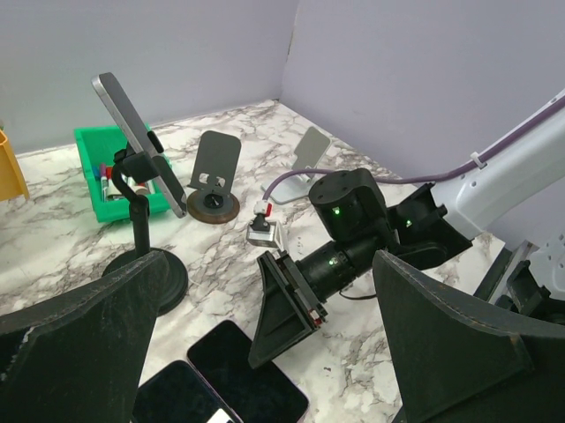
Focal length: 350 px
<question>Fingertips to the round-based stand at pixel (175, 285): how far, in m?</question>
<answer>0.355 m</answer>
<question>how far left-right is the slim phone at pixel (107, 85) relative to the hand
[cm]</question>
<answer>14.5 cm left</answer>
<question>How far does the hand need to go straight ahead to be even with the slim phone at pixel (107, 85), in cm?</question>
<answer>19.1 cm</answer>
